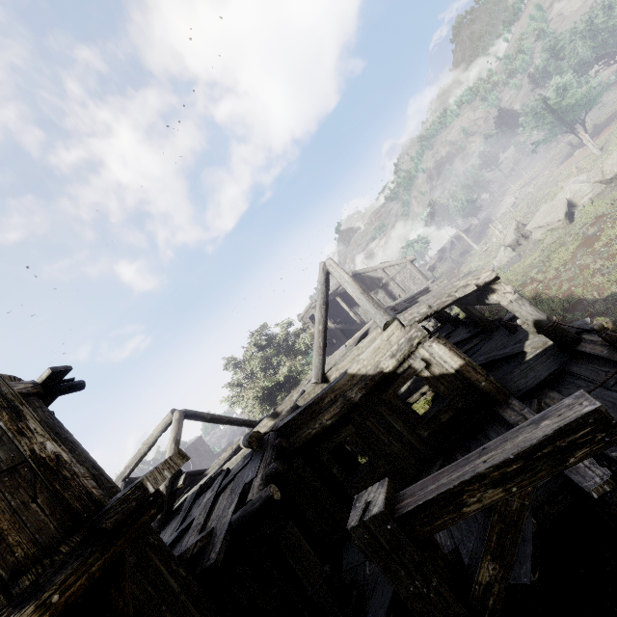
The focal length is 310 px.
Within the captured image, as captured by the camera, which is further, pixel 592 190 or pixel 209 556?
pixel 592 190

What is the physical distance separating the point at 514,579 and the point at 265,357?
22.4m

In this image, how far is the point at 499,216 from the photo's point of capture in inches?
2276

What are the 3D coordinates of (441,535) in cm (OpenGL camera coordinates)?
(240, -411, -559)

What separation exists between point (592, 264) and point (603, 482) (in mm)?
12016

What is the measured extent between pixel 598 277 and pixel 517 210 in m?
43.0

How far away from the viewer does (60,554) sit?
2039mm

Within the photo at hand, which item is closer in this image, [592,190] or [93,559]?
[93,559]

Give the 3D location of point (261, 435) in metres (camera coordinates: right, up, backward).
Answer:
(-1.18, -3.21, -7.80)

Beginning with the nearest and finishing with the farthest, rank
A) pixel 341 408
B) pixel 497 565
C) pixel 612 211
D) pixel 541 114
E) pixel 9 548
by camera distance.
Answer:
pixel 497 565 → pixel 9 548 → pixel 341 408 → pixel 612 211 → pixel 541 114

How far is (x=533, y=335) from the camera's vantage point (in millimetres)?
8672

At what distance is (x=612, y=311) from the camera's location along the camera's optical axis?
32.7ft

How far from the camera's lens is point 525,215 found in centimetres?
3959

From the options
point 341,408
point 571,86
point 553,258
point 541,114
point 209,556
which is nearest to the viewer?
point 209,556

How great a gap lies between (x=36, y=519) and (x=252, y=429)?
15.8 m

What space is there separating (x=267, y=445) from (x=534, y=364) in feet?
23.1

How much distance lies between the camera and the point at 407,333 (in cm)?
760

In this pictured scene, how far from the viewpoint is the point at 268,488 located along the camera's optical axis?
594 cm

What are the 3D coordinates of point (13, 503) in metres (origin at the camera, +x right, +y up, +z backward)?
(-2.05, -1.36, -2.14)

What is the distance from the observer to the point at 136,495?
220 cm

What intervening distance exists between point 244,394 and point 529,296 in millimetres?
19978

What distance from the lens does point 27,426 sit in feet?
8.27
